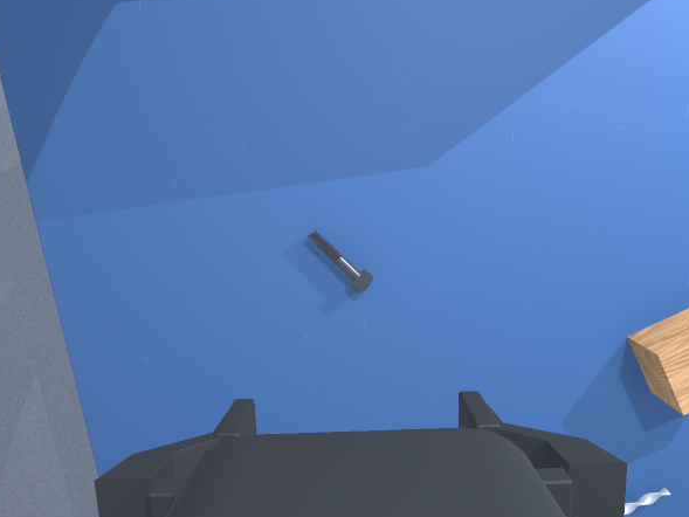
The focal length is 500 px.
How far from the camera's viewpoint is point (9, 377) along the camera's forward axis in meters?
1.413

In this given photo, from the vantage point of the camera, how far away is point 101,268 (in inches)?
18.49

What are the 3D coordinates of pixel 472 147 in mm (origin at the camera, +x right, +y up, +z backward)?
(115, 99, -448)

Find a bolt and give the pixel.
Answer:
(343, 263)

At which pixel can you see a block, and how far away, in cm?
(682,358), 42.8 cm

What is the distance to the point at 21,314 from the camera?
138.1 cm

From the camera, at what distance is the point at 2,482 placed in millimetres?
1469

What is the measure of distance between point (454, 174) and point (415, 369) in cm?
18.9

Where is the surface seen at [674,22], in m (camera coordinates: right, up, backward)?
(0.284, 0.203, -0.429)

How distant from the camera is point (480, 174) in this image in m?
0.452

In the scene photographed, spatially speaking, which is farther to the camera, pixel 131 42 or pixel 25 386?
pixel 25 386

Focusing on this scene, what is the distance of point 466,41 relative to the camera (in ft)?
1.420

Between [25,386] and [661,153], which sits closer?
[661,153]

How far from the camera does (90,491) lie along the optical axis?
1.471 m

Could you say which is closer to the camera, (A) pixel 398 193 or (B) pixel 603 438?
(A) pixel 398 193

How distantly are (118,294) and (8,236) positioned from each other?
3.665 feet

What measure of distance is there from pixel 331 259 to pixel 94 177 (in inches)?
9.06

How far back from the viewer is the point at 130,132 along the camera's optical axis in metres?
0.449

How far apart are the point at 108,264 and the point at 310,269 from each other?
191 millimetres
